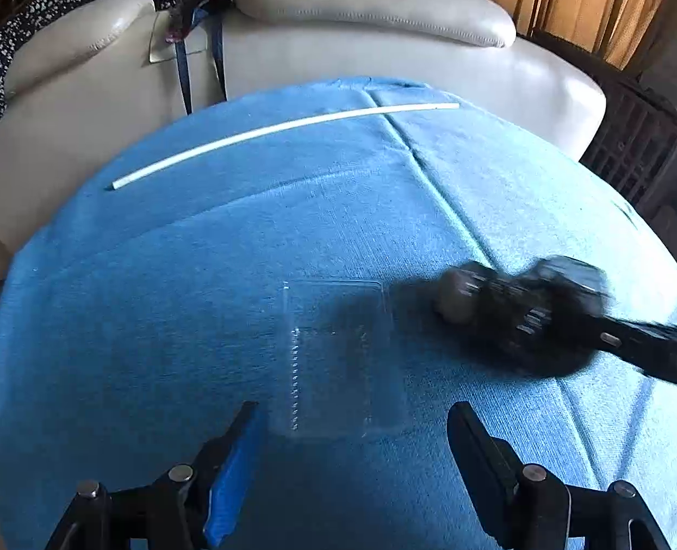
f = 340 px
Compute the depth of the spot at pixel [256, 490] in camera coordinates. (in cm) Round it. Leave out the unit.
14
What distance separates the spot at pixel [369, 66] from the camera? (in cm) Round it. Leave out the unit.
54
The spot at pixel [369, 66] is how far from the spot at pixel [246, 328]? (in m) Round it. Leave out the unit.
0.56
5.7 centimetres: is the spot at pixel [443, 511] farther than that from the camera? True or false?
true
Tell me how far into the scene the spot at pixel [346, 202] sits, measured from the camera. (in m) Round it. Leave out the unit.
0.29
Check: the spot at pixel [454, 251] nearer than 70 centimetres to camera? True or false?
true
